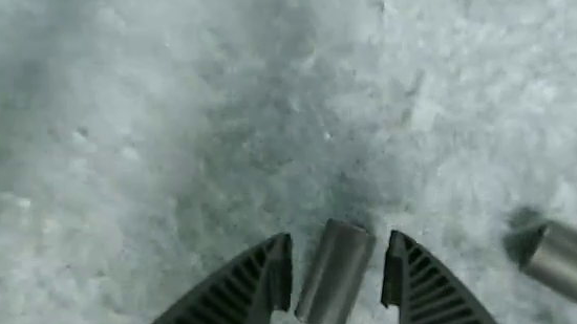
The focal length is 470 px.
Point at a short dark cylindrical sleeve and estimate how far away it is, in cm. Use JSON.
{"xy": [334, 277], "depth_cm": 15.1}
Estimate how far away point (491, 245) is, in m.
0.15
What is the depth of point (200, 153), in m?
0.18
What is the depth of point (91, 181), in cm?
18.9
